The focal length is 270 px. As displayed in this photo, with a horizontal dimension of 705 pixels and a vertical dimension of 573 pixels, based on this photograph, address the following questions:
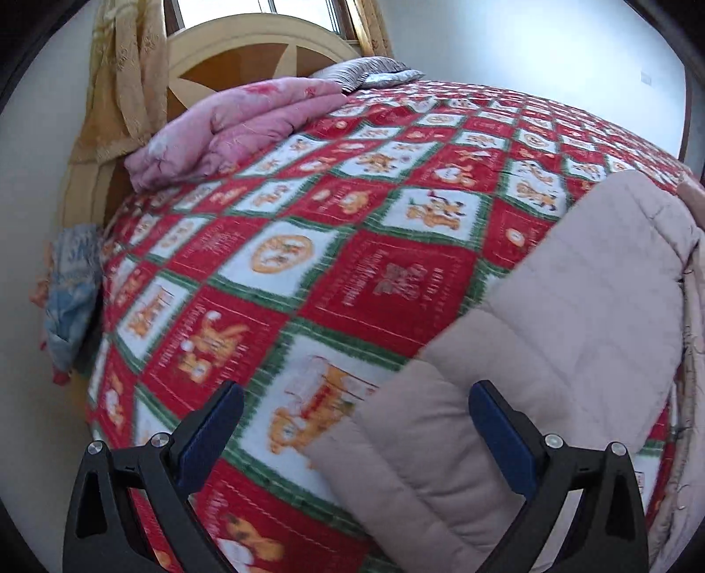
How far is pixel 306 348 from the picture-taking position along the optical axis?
15.2cm

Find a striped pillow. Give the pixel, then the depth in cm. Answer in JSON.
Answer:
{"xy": [366, 73], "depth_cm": 88.5}

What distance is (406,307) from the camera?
159 millimetres

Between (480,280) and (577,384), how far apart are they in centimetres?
9.2

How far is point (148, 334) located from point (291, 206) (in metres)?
0.186

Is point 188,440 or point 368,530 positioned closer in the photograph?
point 188,440

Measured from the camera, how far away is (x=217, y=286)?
0.200 metres

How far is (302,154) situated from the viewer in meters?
0.385

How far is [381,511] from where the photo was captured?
0.086 meters

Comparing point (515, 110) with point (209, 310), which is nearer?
point (209, 310)

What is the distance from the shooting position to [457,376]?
0.117 metres

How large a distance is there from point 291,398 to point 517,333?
0.124m

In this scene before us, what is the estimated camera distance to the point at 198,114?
0.367m

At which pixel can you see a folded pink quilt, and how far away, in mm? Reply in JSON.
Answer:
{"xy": [230, 133], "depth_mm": 414}

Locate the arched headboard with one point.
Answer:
(247, 57)

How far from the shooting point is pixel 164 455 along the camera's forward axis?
0.054 metres

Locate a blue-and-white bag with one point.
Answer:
[71,300]

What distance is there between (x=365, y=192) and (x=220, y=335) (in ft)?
0.625

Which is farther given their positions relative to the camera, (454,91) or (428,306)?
(454,91)

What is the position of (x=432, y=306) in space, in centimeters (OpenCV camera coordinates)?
(4.5, 0.2, 15.7)

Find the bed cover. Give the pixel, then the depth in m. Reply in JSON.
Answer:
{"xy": [375, 273], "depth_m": 0.180}

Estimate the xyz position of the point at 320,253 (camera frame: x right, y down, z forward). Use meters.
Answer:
(-0.027, -0.038, 0.203)
